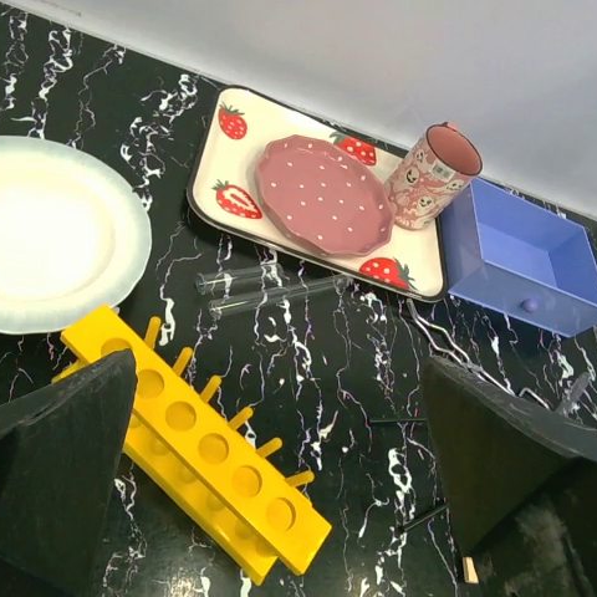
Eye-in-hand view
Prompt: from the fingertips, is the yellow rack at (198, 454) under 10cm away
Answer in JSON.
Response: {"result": false}

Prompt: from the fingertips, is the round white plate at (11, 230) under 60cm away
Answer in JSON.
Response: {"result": true}

